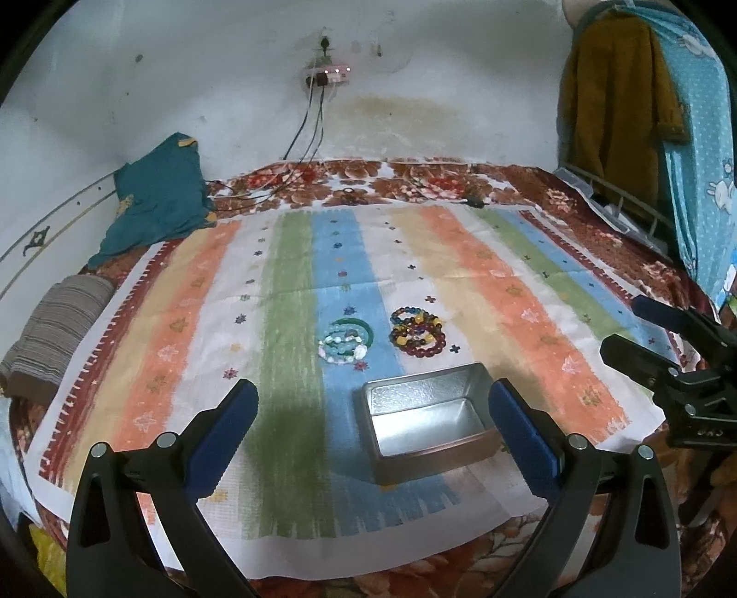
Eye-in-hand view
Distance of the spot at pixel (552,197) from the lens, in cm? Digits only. 98.3
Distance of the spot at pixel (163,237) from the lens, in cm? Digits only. 67.4
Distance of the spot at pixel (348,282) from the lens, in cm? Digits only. 53.3
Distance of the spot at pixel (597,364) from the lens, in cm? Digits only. 36.7
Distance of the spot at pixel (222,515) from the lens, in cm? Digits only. 19.9
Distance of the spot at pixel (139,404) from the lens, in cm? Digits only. 28.4
